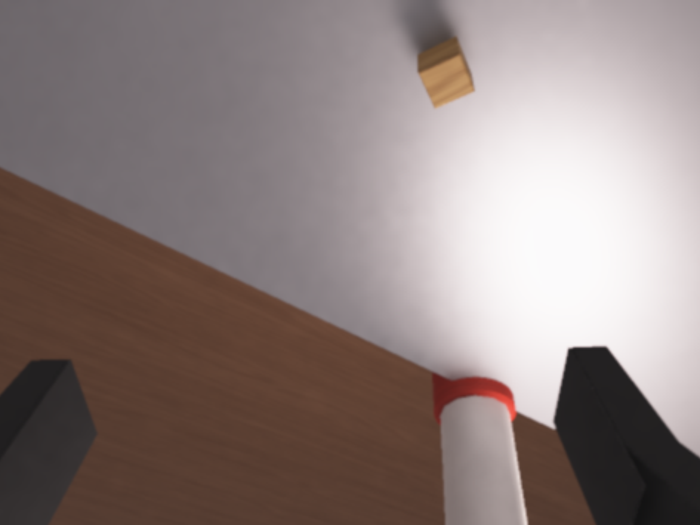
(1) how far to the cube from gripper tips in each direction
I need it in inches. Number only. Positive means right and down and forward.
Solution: +2.5, -0.9, +10.4
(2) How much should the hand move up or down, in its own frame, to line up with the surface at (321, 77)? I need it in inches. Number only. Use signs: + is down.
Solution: -0.5
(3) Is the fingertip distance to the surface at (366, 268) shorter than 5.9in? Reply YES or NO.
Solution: NO
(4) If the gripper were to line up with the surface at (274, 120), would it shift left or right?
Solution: left
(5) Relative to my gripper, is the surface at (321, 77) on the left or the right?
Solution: left
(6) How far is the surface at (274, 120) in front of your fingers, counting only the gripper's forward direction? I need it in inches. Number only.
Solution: 12.2
